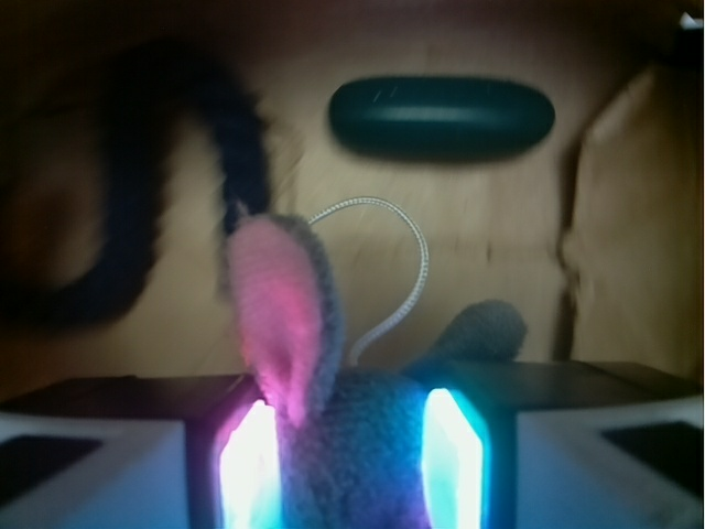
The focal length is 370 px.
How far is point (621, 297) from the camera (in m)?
0.13
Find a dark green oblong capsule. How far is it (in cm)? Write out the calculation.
Pixel: (438, 118)
Edges: (328, 116), (553, 120)
Span in pixels = √((553 - 328)² + (120 - 116)²) = 225 px
Real span ≈ 6.8 cm
Depth = focal length × real span / span in pixels = 370 × 6.8 / 225 = 11.2 cm
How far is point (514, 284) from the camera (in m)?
0.13
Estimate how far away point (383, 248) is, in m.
0.13
